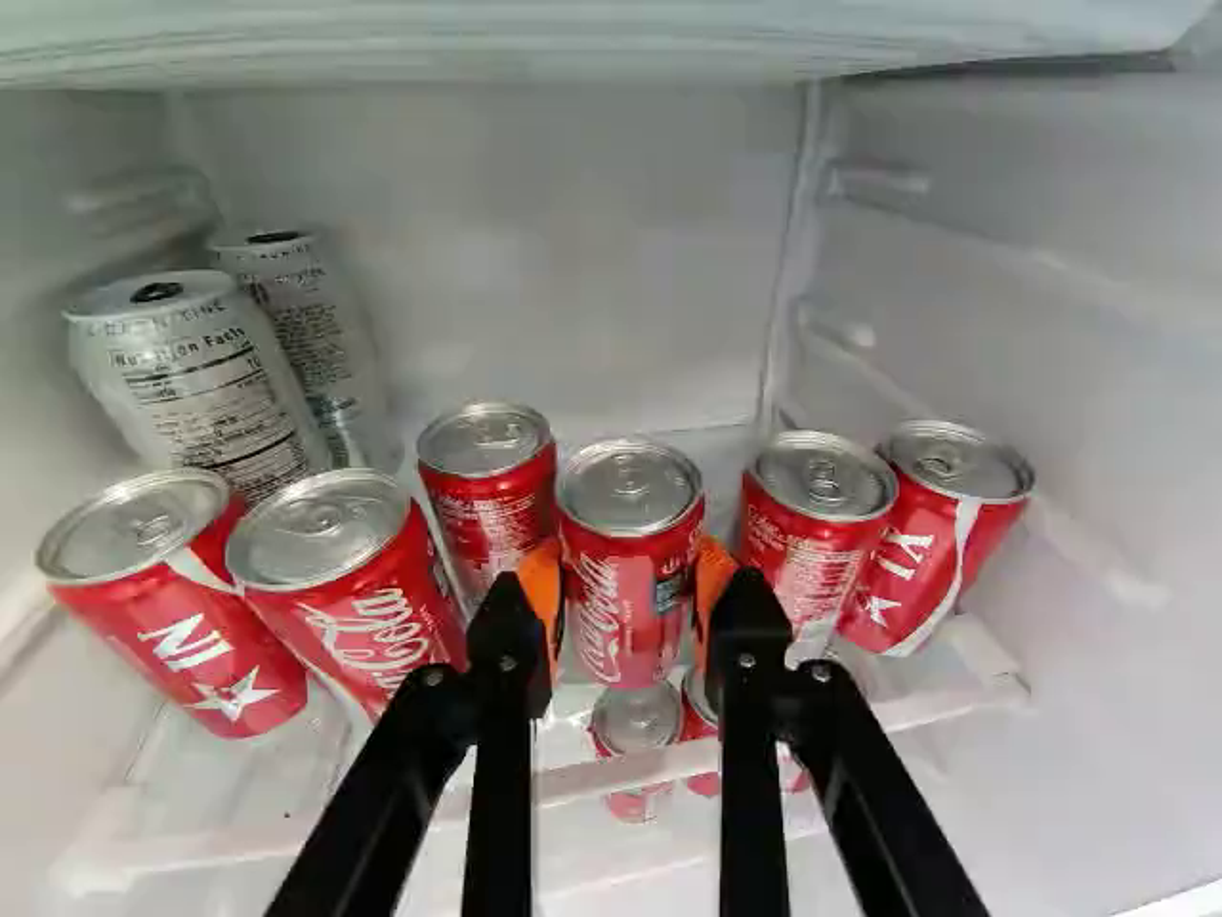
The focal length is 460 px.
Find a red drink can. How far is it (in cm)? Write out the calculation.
Pixel: (631, 495)
Opposite edges: (564, 564), (694, 564)
Apparent size = 694 - 564 = 130 px
Physical size ≈ 4.6 cm
Depth = focal length · physical size / apparent size = 460 · 4.6 / 130 = 16.3 cm
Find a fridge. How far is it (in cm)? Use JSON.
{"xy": [701, 228], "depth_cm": 32.7}
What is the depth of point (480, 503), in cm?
16.8
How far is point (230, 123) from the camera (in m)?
0.24
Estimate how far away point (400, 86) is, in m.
0.25
